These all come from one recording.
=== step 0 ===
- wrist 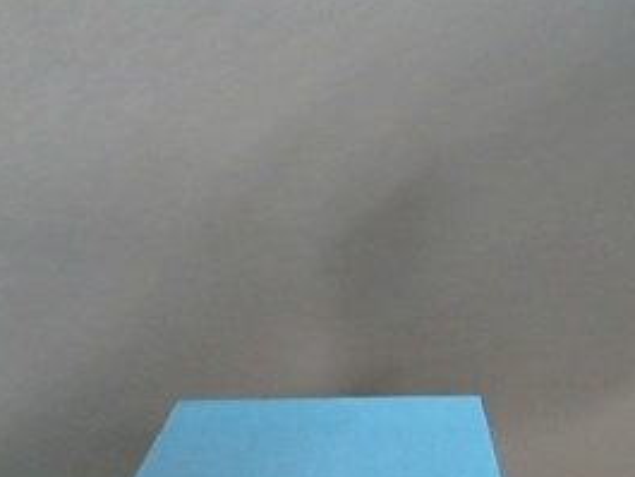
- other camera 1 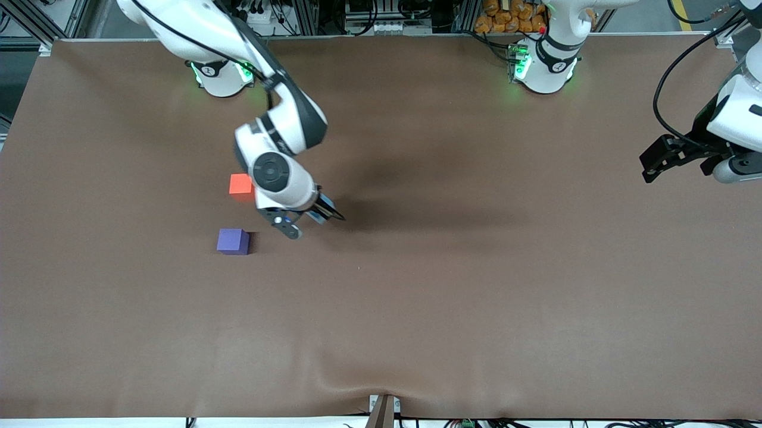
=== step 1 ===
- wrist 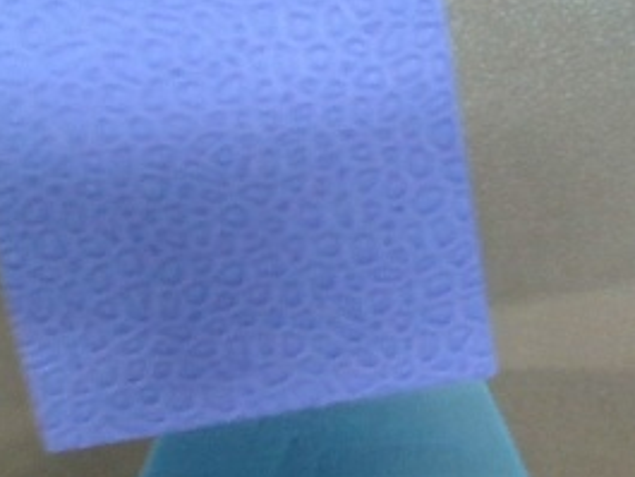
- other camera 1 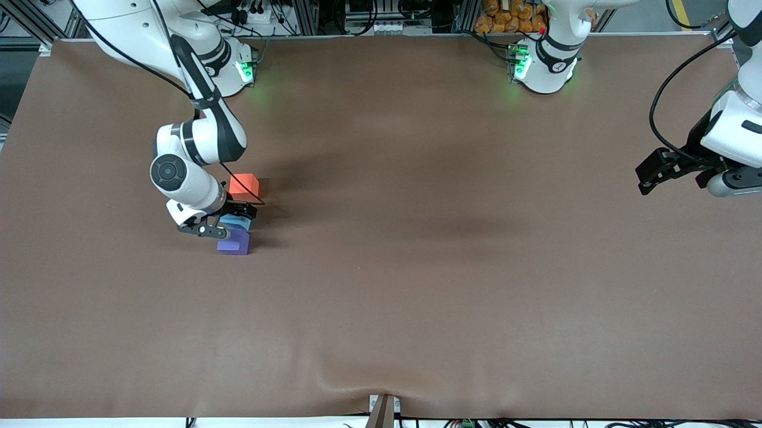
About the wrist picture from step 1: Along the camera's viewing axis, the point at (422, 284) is 4.3in out.
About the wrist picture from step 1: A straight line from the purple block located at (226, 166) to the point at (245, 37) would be 0.6in long.
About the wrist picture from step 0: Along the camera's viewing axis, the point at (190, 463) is 5.8in out.
